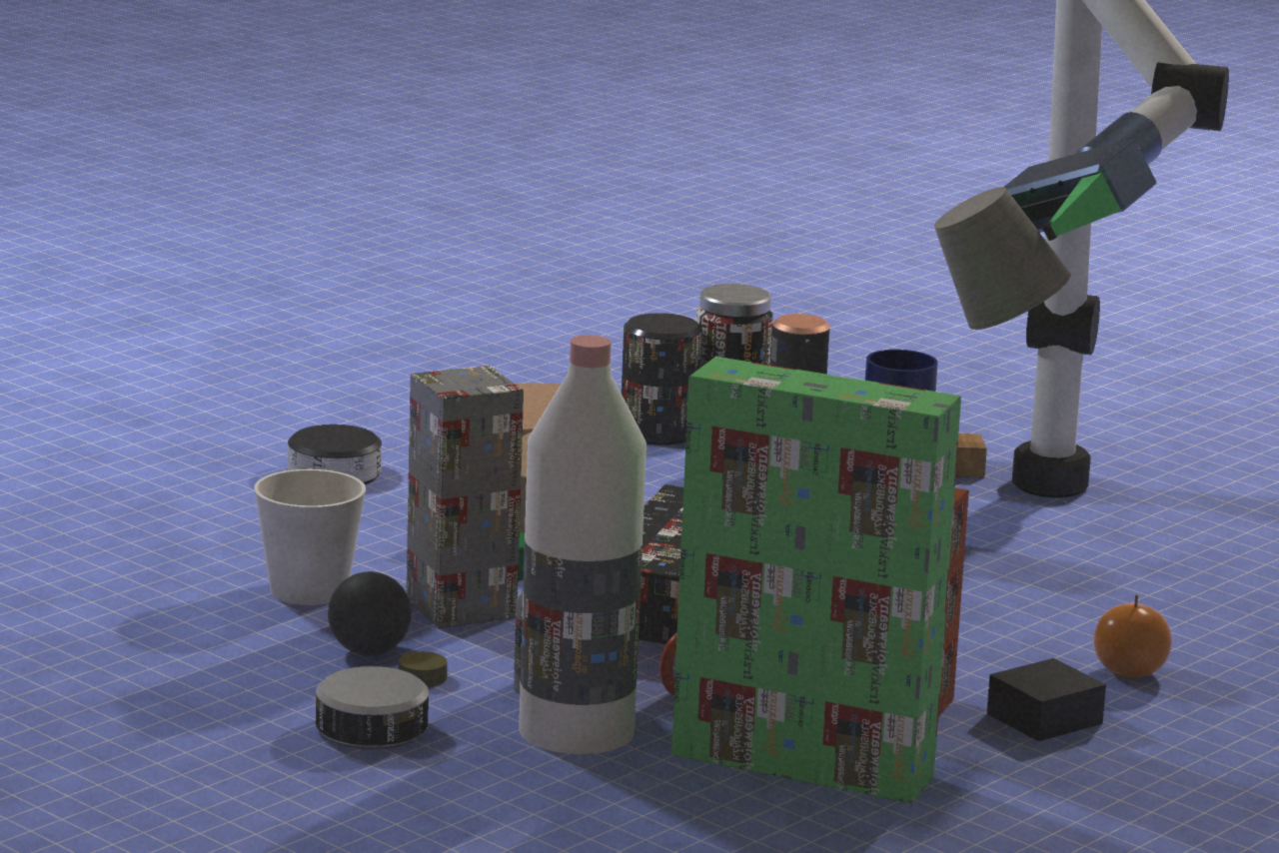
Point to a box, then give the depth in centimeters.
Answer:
(464, 494), 283.4 centimeters

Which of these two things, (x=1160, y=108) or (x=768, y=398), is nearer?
(x=768, y=398)

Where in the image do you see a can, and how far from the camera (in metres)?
[659,373], 3.288 metres

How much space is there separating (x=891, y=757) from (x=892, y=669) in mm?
69

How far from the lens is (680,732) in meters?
2.634

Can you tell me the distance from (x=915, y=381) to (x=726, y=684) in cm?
66.1

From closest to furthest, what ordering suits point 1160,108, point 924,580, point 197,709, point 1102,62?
point 924,580 → point 197,709 → point 1160,108 → point 1102,62

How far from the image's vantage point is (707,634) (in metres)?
2.601

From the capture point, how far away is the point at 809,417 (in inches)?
99.17

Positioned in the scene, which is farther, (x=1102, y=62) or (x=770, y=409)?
(x=1102, y=62)

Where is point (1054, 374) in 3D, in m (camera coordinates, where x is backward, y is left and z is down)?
(-3.194, -0.377, -0.048)

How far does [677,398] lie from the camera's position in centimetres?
330.0

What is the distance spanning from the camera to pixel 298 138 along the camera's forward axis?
4361 millimetres

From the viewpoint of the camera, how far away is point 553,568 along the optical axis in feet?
8.520

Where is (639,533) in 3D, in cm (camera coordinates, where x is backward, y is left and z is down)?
(-261.2, 0.0, 8.0)

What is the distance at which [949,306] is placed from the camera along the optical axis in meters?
3.785

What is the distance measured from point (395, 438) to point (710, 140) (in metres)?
1.231

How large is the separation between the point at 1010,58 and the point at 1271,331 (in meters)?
1.279

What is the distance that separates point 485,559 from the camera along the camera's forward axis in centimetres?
286.2
